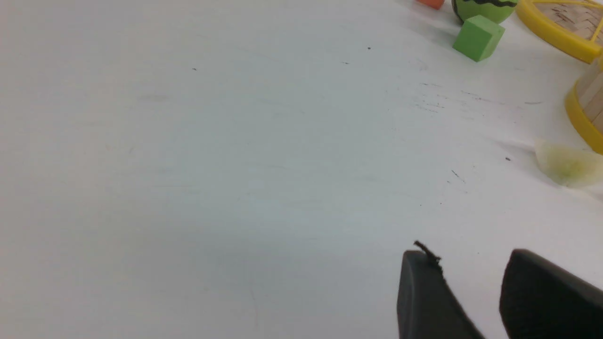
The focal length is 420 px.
the spot at (144, 272) depth (from camera)	22 cm.
the spot at (580, 17) depth beyond the spot at (6, 50)	25 cm.
real distance the spot at (6, 50) to the spot at (469, 38)	43 cm.
camera depth of the spot at (469, 38)	47 cm.
farther object (the spot at (311, 18) | the spot at (153, 303))	The spot at (311, 18).
depth to the spot at (106, 192)	25 cm.
Euclidean the spot at (580, 17)–the spot at (106, 192)	62 cm.
